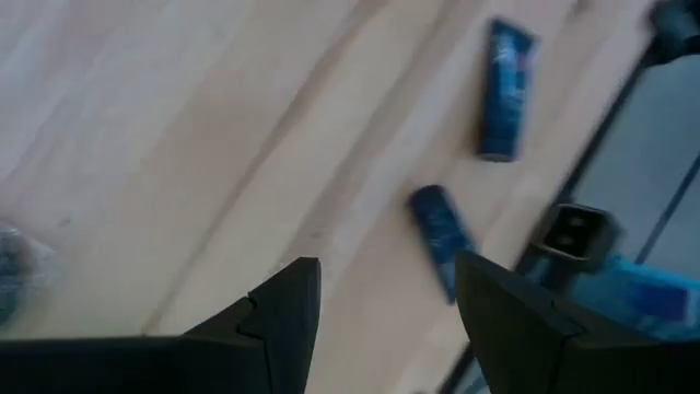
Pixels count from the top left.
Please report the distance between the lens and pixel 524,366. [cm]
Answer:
6.9
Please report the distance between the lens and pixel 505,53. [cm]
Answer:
25.5
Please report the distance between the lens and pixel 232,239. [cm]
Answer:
21.7
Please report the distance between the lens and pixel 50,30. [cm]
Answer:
16.9
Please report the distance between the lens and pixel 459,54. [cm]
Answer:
25.4
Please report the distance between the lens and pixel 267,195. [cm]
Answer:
22.0
